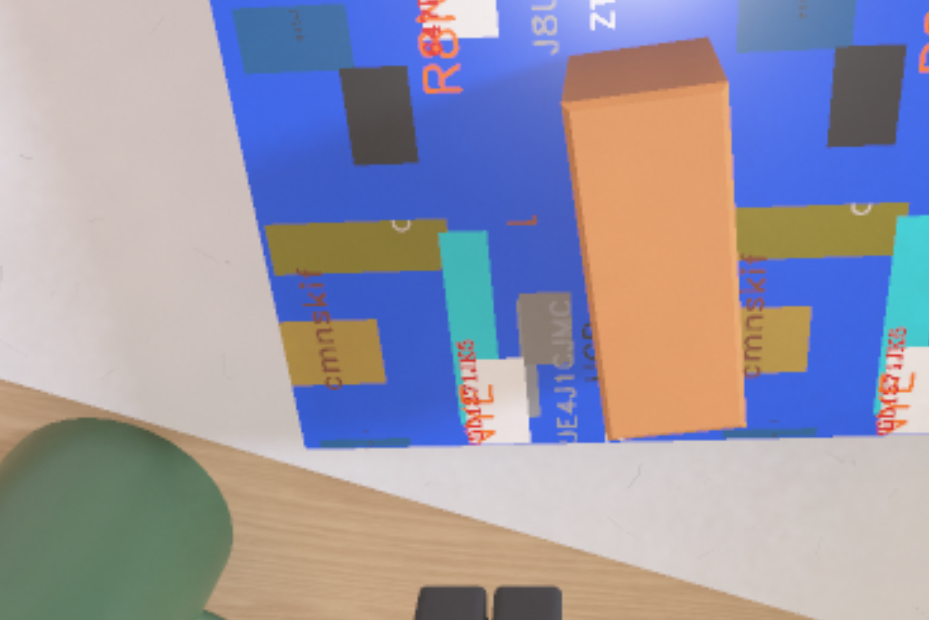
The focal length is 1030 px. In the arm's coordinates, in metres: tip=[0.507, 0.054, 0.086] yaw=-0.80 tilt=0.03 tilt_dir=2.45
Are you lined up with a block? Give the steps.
Block: at (656, 236)
Going straight down, the gripper lands at: (544, 251)
Offset right in the image ≈ 0.023 m
Offset up in the image ≈ 0.021 m
Image right, in the arm's axes = (cos(yaw), sin(yaw)) = (cos(-0.80), sin(-0.80)) = (0.697, -0.717)
Image up, in the arm's axes = (-sin(yaw), cos(yaw)) = (0.717, 0.697)
Move = offset right × image right + offset up × image up = 0.023 × (0.697, -0.717) + 0.021 × (0.717, 0.697) = (0.031, -0.002) m
Target = tip + move = (0.507, 0.054) + (0.031, -0.002) = (0.538, 0.052) m
Length of the move = √(0.031² + (-0.002)²) = 0.031 m
Lined up (within 0.02 m)? 0.031 ≥ 0.02, so no
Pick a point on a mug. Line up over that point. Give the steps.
Mug: at (64, 603)
Going straight down, the gripper lands at: (544, 251)
Offset right in the image ≈ -0.118 m
Offset up in the image ≈ -0.080 m
Image right, in the arm's axes = (cos(yaw), sin(yaw)) = (cos(-0.80), sin(-0.80)) = (0.697, -0.717)
Image up, in the arm's axes = (-sin(yaw), cos(yaw)) = (0.717, 0.697)
Move = offset right × image right + offset up × image up = -0.118 × (0.697, -0.717) + (-0.080) × (0.717, 0.697) = (-0.140, 0.029) m
Target = tip + move = (0.507, 0.054) + (-0.140, 0.029) = (0.367, 0.083) m
Length of the move = √((-0.140)² + 0.029²) = 0.143 m
Lined up already (within 0.02 m)? 0.143 ≥ 0.02, so no
